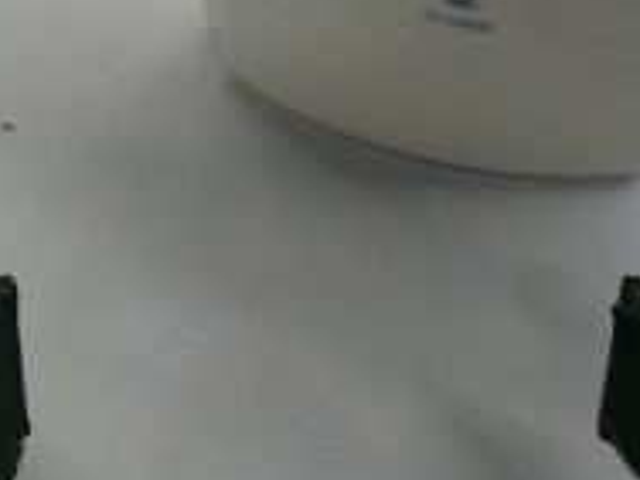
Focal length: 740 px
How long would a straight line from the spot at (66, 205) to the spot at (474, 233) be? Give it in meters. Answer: 0.079 meters
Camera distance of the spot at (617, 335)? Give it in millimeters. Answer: 93 millimeters
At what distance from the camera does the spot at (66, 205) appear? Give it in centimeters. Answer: 14.2 centimeters
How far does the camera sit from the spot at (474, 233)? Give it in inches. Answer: 5.6 inches
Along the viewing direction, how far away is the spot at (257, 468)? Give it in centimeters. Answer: 11.7 centimeters
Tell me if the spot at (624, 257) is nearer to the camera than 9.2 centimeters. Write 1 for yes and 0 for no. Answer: 0
